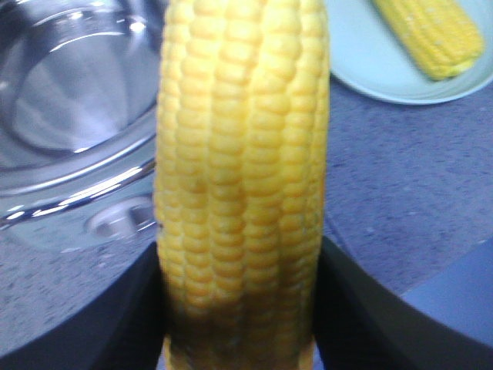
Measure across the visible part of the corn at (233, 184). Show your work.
Real size ~ 3.2 cm
Edges: (154, 181), (324, 188)
Size in pixels = sqrt((324 - 154)**2 + (188 - 181)**2) = 170 px
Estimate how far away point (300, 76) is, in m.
0.085
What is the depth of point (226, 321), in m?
0.096
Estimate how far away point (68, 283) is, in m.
0.285
